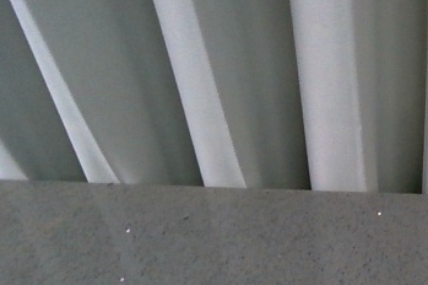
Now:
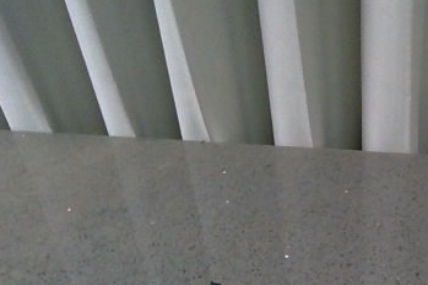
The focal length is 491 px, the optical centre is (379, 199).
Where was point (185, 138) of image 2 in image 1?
[90, 179]
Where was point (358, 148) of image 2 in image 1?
[305, 184]
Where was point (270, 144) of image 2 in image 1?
[195, 184]
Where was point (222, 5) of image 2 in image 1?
[110, 16]
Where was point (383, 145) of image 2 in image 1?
[333, 182]
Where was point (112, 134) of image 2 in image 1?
[1, 177]
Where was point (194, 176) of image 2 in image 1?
[89, 237]
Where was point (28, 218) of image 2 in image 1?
out of view
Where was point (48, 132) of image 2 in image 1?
out of view
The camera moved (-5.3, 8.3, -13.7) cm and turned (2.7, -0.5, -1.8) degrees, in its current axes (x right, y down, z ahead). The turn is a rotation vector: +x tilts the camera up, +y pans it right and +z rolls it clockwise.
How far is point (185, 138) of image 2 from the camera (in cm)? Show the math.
Match in image 1: (90, 179)
Lens distortion: small
Without the rotation = (90, 179) rotated by (-2.7, 0.5, 1.8) degrees = (96, 193)
Parallax in x = 96 - 185 = -89 px
Pixels from centre = 96 - 379 = -283 px
Depth = (focal length * move right - pixels from centre * move ahead) / parallax = (491 * (-5.3) - (-283) * (-13.7)) / (-89) = (-2602.3 - 3877.1) / (-89) = -6479.4 / (-89) = 72.8 cm
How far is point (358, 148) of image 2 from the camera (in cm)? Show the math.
Match in image 1: (305, 184)
Lens distortion: small
Without the rotation = (305, 184) rotated by (-2.7, 0.5, 1.8) degrees = (310, 205)
Parallax in y = 205 - 148 = 57 px
Pixels from centre = 205 - 199 = 6 px
Depth = (focal length * move down - pixels from centre * move ahead) / parallax = (491 * 8.3 - 6 * (-13.7)) / 57 = (4075.3 - (-82.2)) / 57 = 4157.5 / 57 = 72.9 cm
